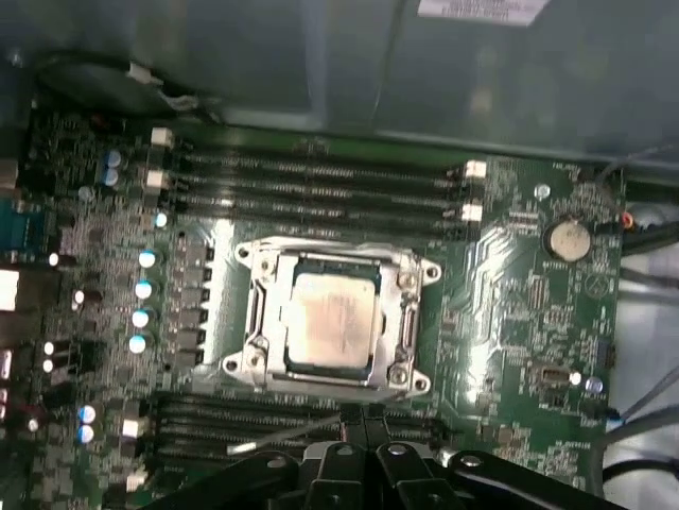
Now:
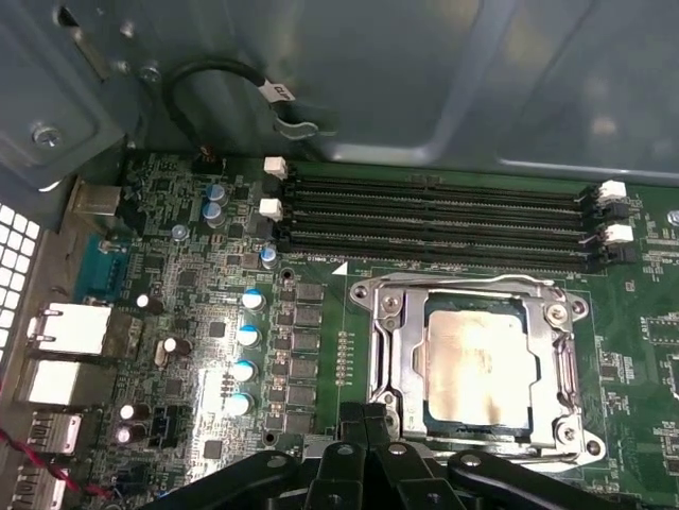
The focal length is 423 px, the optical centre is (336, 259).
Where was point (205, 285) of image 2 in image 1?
[111, 242]
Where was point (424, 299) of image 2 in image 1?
[294, 263]
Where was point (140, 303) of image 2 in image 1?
[51, 261]
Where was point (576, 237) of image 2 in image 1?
[441, 209]
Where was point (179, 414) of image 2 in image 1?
[96, 347]
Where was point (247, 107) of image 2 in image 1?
[125, 85]
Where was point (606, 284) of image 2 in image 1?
[463, 251]
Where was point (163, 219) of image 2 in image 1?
[71, 180]
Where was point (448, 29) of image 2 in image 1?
[276, 43]
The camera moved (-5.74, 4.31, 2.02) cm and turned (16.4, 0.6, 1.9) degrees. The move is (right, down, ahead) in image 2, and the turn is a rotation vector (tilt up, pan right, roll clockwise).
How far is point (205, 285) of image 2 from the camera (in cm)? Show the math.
Same point in image 1: (111, 242)
Lens distortion: small
With the camera's turn undone = (111, 242) rotated by (-16.4, -0.6, -1.9) degrees = (99, 373)
Disparity in x = 99 − 205 = -106 px
Pixels from centre = 99 − 336 = -237 px
Depth = (focal length × move right − pixels from centre × move ahead) ÷ disparity = (423 × (-5.74) − (-237) × 2.02) ÷ (-106) = (-2428.02 − (-478.74)) ÷ (-106) = -1949.28 ÷ (-106) = 18.4 cm
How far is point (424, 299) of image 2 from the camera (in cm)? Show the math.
Same point in image 1: (294, 263)
Lens distortion: small
With the camera's turn undone = (294, 263) rotated by (-16.4, -0.6, -1.9) degrees = (290, 389)
Disparity in x = 290 − 424 = -134 px
Pixels from centre = 290 − 336 = -46 px
Depth = (focal length × move right − pixels from centre × move ahead) ÷ disparity = (423 × (-5.74) − (-46) × 2.02) ÷ (-134) = (-2428.02 − (-92.92)) ÷ (-134) = -2335.1 ÷ (-134) = 17.4 cm
